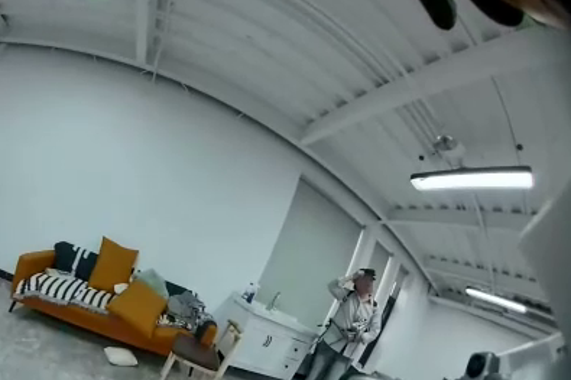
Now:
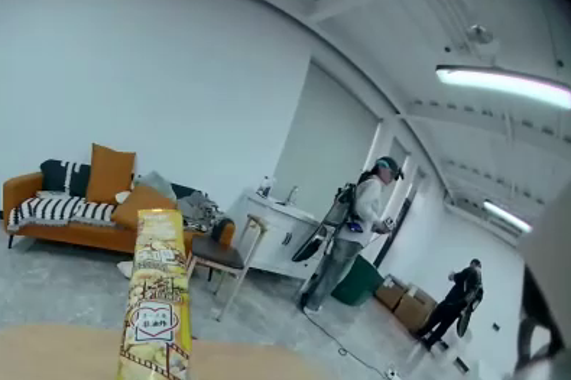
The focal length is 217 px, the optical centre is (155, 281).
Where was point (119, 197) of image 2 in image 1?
[117, 287]
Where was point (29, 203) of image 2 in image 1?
[38, 277]
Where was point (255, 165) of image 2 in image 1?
[243, 272]
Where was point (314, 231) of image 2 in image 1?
[294, 335]
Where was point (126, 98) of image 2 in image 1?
[138, 203]
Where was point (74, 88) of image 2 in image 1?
[97, 186]
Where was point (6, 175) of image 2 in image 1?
[23, 248]
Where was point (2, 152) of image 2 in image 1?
[24, 224]
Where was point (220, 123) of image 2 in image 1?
[215, 233]
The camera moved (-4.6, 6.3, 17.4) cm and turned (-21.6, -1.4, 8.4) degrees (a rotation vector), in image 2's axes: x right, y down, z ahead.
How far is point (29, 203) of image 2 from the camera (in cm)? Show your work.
Match in image 1: (38, 277)
Lens distortion: too large to triangulate
Depth by eye ≈ 139.3 cm
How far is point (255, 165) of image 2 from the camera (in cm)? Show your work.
Match in image 1: (243, 272)
Lens distortion: too large to triangulate
Depth by eye ≈ 193.5 cm
